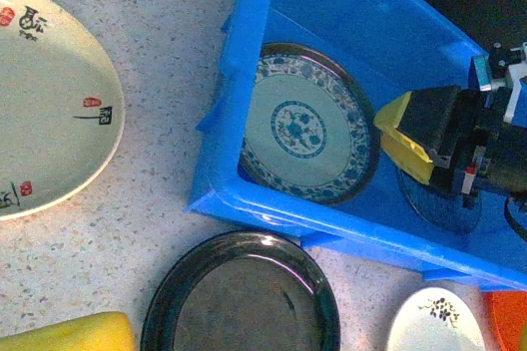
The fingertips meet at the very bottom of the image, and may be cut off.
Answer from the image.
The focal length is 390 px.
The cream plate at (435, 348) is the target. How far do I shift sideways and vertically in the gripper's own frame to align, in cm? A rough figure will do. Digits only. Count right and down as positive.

(11, 25)

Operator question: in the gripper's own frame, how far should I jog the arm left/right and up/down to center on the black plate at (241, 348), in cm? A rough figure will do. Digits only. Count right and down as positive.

(-6, 15)

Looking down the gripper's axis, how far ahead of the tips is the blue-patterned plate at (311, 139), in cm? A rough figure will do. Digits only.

27

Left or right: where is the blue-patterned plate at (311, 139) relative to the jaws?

left

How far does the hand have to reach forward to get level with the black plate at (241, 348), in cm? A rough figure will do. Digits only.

13

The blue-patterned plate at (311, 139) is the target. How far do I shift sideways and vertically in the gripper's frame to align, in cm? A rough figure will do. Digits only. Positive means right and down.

(-1, 4)

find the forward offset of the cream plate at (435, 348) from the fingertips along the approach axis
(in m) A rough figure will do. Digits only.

0.21

